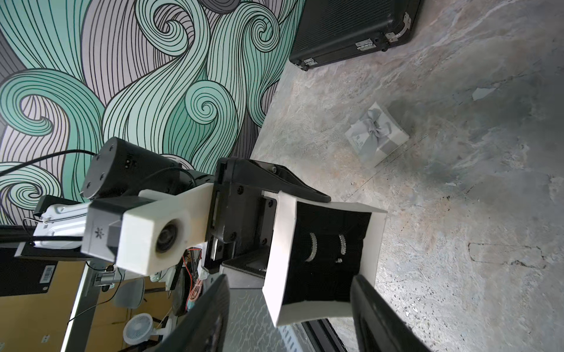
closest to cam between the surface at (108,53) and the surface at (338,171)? The surface at (338,171).
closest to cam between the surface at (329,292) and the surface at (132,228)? The surface at (132,228).
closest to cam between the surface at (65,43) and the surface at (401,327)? The surface at (401,327).
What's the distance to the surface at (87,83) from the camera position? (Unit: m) 0.512 m.
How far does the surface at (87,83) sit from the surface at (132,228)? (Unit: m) 0.649 m.
